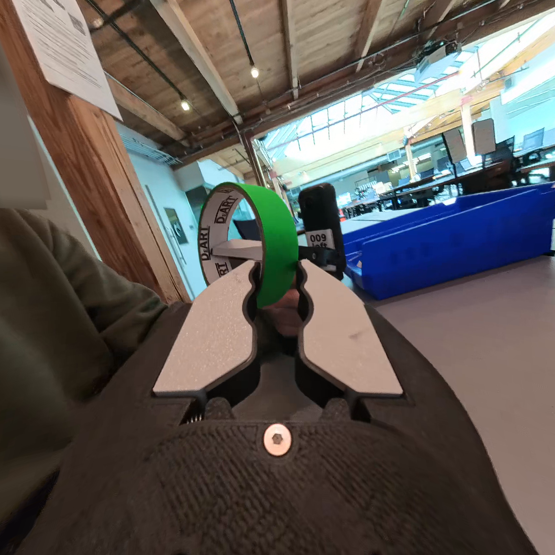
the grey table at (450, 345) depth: 237mm
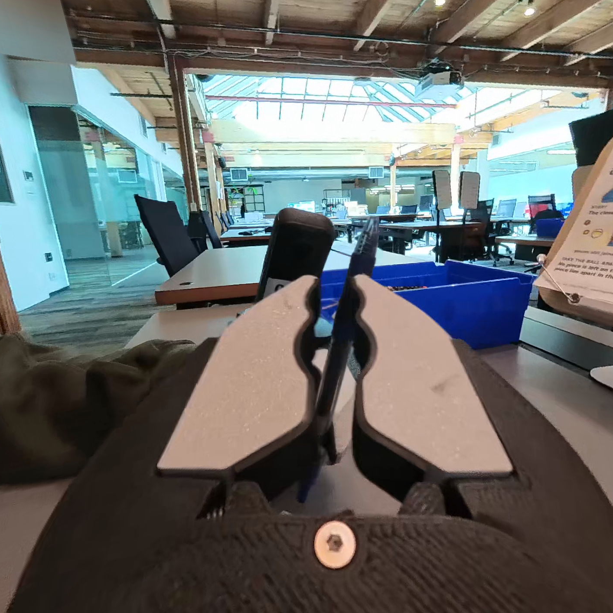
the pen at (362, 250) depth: 133mm
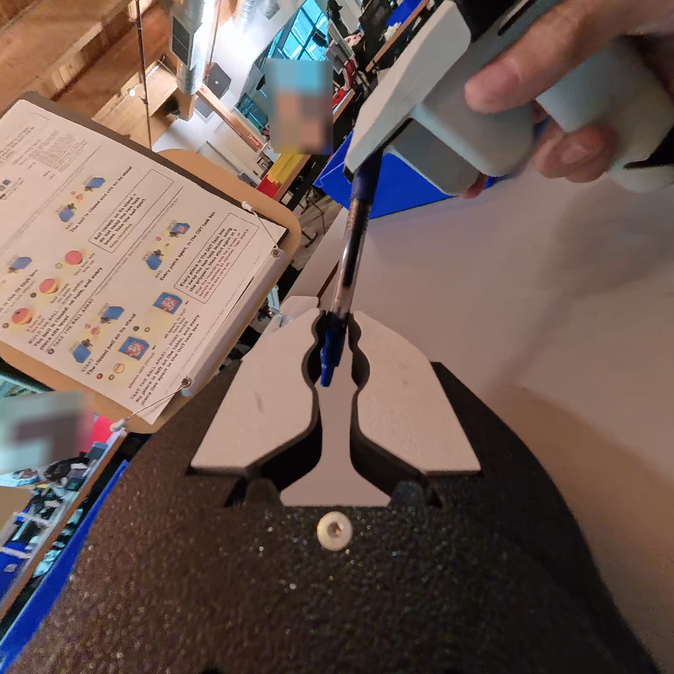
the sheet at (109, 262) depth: 348mm
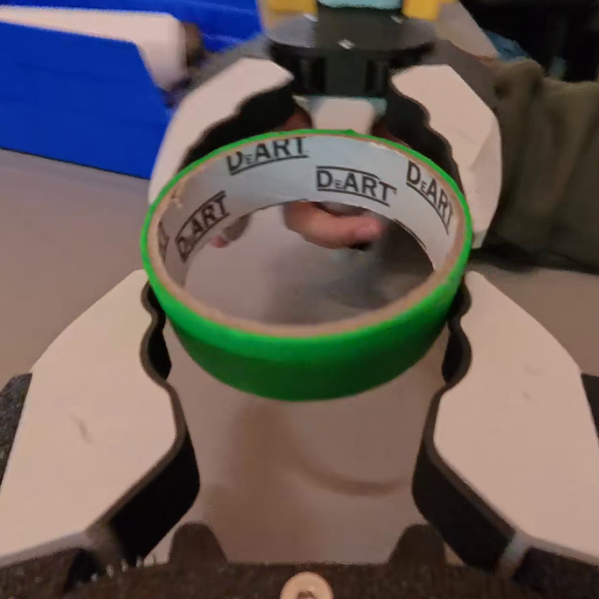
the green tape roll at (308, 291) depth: 272mm
